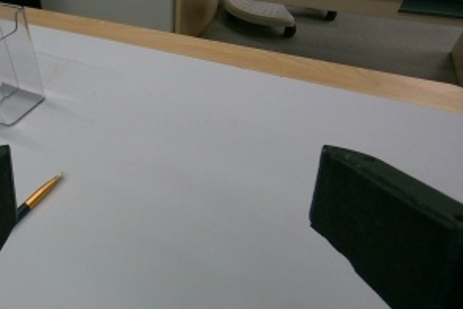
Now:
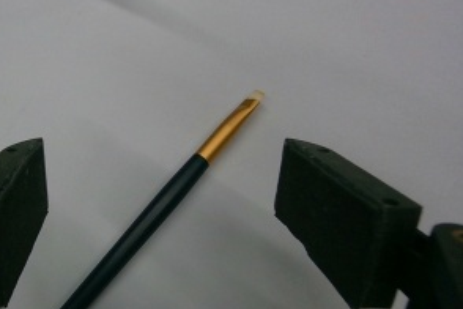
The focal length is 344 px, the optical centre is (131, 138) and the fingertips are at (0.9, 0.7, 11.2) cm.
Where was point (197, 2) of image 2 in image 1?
[44, 132]
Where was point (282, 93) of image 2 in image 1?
[76, 172]
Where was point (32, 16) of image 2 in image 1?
out of view
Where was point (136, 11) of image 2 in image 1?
[10, 139]
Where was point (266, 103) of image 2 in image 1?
[67, 177]
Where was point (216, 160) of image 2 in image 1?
[35, 206]
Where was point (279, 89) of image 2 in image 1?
[78, 170]
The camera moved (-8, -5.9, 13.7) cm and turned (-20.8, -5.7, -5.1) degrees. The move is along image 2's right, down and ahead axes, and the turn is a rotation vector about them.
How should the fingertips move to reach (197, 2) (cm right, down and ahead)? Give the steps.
In image 1: (44, 132)
Lens distortion: small
Without the rotation = (44, 132) rotated by (20.8, 5.7, 5.1) degrees = (81, -5)
Parallax in x = 81 - 197 = -116 px
Pixels from centre = 81 - 131 = -50 px
Depth = (focal length * move right - pixels from centre * move ahead) / parallax = (344 * (-8) - (-50) * 13.7) / (-116) = (-2752 - (-685)) / (-116) = -2067 / (-116) = 17.8 cm
Right of the camera = (x - centre x) * depth / focal length = (197 - 131) * 17.8 / 344 = 3.4 cm
Down from the camera = (y - centre y) * depth / focal length = (2 - 138) * 17.8 / 344 = -7.0 cm
From the fingertips = (right, down, depth) - fingertips = (3.4, -7.0, 17.8) - (0.9, 0.7, 11.2) = (2.5, -7.7, 6.6) cm
Between the fingers? no
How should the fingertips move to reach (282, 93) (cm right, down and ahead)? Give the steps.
In image 1: (76, 172)
Lens distortion: small
Without the rotation = (76, 172) rotated by (20.8, 5.7, 5.1) degrees = (113, 42)
Parallax in x = 113 - 282 = -169 px
Pixels from centre = 113 - 131 = -18 px
Depth = (focal length * move right - pixels from centre * move ahead) / parallax = (344 * (-8) - (-18) * 13.7) / (-169) = (-2752 - (-246.6)) / (-169) = -2505.4 / (-169) = 14.8 cm
Right of the camera = (x - centre x) * depth / focal length = (282 - 131) * 14.8 / 344 = 6.5 cm
Down from the camera = (y - centre y) * depth / focal length = (93 - 138) * 14.8 / 344 = -1.9 cm
From the fingertips = (right, down, depth) - fingertips = (6.5, -1.9, 14.8) - (0.9, 0.7, 11.2) = (5.6, -2.6, 3.6) cm
Between the fingers? no
